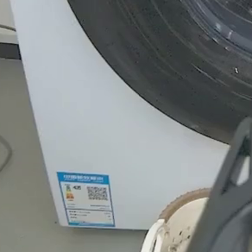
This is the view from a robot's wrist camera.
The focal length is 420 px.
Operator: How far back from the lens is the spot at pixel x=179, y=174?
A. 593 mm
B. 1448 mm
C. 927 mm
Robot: A.
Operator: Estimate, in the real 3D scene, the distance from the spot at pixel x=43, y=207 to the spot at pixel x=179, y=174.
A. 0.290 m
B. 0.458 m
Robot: A.
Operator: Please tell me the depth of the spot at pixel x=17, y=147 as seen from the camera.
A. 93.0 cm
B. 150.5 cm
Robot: A.
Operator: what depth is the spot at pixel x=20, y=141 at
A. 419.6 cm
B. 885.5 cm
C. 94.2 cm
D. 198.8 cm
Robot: C.
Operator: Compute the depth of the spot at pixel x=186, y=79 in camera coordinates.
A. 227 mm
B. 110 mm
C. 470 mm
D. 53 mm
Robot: C.
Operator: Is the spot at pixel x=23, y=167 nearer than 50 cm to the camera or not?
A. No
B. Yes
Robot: A.
